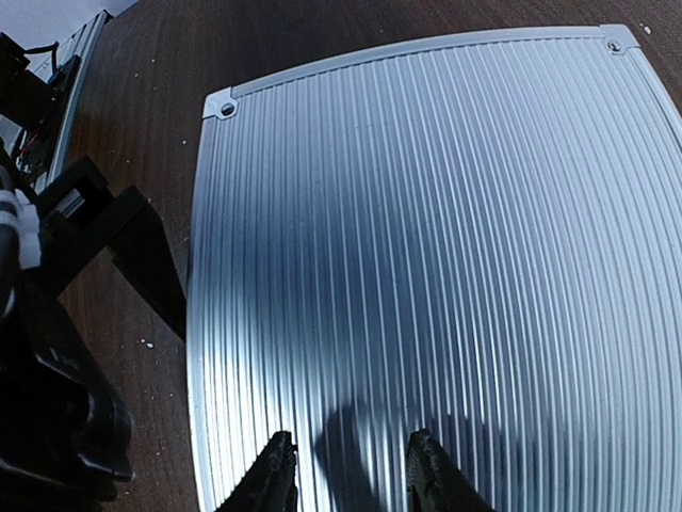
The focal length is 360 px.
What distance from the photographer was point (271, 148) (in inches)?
5.14

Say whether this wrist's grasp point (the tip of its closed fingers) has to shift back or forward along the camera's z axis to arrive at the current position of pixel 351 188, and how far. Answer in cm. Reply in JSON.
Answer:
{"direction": "forward", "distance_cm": 2.5}

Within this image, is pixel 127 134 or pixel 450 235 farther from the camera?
pixel 127 134

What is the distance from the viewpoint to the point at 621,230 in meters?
0.092

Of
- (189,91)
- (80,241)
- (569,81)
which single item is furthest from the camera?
(189,91)

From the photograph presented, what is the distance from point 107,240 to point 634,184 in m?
0.174

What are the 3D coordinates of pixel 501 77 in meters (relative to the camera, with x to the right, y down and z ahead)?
(0.060, -0.068, 0.119)

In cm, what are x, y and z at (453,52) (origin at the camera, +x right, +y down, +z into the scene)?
(4.4, -8.2, 12.8)

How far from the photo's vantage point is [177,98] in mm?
251

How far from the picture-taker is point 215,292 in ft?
0.391

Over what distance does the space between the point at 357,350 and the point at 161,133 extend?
0.236m

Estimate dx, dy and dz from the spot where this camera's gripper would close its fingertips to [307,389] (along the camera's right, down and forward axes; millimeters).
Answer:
(-13, -14, 10)

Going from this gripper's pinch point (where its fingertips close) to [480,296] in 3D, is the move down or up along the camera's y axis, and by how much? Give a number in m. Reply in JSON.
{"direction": "up", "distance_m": 0.042}

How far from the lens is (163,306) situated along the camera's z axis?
120mm

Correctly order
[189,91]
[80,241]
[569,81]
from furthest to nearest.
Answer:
[189,91] > [569,81] > [80,241]

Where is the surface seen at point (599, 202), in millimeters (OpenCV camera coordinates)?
(82, -17, 96)

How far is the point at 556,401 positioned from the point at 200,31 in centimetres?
36.7

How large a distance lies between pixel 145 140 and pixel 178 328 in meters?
0.192

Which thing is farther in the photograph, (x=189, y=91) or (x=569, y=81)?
(x=189, y=91)

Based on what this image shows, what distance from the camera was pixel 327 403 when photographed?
100mm

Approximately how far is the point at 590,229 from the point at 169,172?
0.245 m

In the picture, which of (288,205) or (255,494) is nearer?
(255,494)

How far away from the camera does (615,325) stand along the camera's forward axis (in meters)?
0.086

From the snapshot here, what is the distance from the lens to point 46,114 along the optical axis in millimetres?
305

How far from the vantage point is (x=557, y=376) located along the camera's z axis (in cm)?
8.6

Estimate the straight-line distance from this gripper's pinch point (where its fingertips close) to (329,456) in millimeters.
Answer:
8

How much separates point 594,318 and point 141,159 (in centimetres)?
29.3
